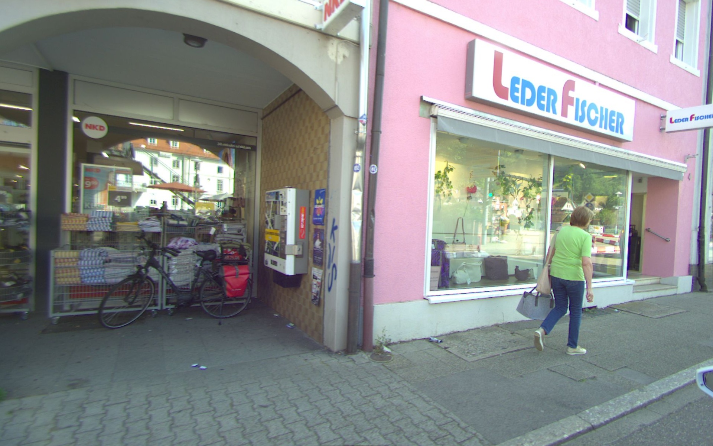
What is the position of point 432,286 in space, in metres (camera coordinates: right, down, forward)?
(1.06, 0.85, 5.30)

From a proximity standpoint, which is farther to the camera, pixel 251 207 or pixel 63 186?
pixel 251 207

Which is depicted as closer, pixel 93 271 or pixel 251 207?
pixel 93 271

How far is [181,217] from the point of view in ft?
18.4

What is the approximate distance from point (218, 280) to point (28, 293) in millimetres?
2667

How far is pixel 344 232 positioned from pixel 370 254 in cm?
41

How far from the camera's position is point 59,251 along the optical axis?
14.9ft

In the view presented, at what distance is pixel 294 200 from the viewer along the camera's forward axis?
4.51 metres

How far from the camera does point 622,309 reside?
20.3ft

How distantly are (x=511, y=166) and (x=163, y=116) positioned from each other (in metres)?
6.11

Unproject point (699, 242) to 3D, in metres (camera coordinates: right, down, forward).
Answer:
(8.09, 0.39, 8.69)

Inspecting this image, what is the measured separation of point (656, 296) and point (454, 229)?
4582 millimetres

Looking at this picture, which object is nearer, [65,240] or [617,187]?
[65,240]

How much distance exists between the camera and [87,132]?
17.3 ft

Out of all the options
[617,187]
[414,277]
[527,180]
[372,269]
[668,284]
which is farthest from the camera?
[668,284]

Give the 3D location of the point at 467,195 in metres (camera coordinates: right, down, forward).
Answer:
(1.84, -0.49, 6.18)

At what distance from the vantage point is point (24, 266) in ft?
16.3

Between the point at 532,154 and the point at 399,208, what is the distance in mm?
2814

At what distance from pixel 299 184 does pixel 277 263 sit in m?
1.01

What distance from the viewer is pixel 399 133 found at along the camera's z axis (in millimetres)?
4332

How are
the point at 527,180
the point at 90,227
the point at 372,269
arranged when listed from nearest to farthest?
the point at 372,269 → the point at 90,227 → the point at 527,180

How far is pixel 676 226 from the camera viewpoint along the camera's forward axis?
816 centimetres

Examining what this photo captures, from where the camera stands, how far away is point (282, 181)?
205 inches
